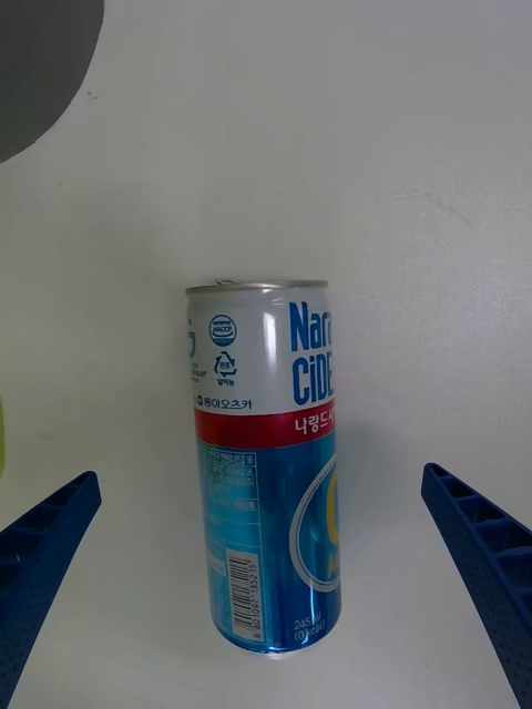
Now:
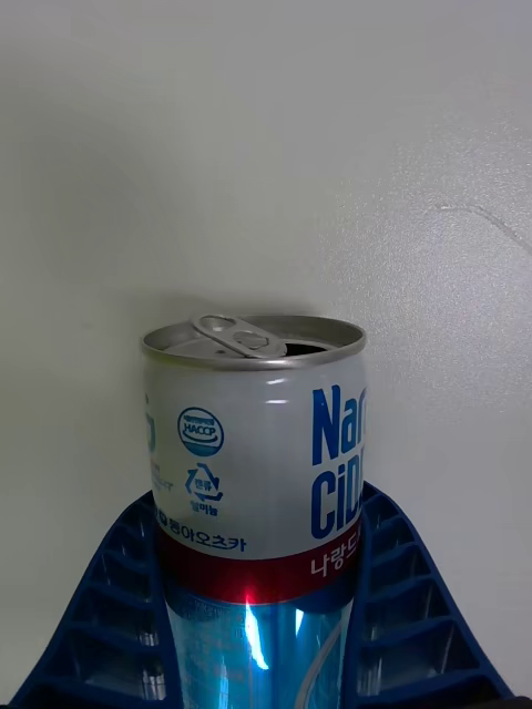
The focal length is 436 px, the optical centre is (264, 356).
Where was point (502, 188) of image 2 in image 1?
[420, 180]
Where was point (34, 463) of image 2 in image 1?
[109, 409]
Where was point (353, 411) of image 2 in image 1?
[317, 322]
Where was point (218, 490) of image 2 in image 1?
[234, 367]
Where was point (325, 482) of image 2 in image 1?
[301, 365]
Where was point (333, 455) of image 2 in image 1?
[305, 348]
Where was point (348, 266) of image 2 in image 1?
[321, 243]
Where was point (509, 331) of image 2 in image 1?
[439, 278]
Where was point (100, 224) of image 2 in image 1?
[151, 231]
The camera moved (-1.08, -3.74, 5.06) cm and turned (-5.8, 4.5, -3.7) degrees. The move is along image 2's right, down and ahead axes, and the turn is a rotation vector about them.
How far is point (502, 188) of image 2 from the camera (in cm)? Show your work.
Same point in image 1: (420, 180)
Lens distortion: small
With the camera's turn undone = (420, 180) rotated by (5.8, -4.5, 3.7) degrees = (401, 142)
Shift in x = 401 − 502 = -101 px
Pixels from centre = 401 − 264 = 137 px
Depth = (focal length × move right − pixels from centre × move ahead) / shift = (436 × (-1.08) − 137 × 5.06) / (-101) = (-470.88 − 693.22) / (-101) = -1164.1 / (-101) = 11.5 cm
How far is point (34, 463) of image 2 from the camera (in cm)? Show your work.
Same point in image 1: (109, 409)
Lens distortion: small
With the camera's turn undone = (109, 409) rotated by (5.8, -4.5, 3.7) degrees = (69, 354)
Shift in y = 354 − 463 = -109 px
Pixels from centre = 354 − 356 = -2 px
Depth = (focal length × move down − pixels from centre × move ahead) / shift = (436 × (-3.74) − (-2) × 5.06) / (-109) = (-1630.64 − (-10.12)) / (-109) = -1620.52 / (-109) = 14.9 cm
